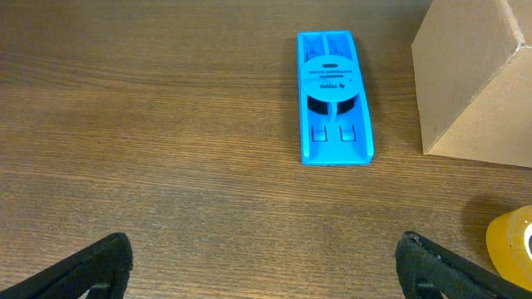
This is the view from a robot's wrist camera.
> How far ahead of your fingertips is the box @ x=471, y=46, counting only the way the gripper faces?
About 110 mm.
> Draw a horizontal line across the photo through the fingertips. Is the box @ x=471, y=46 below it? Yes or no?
No.
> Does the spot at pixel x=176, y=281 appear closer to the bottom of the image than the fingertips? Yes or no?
Yes.
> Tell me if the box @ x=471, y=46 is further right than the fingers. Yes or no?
Yes.
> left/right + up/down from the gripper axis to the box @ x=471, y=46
130 mm to the right, then 57 mm up.
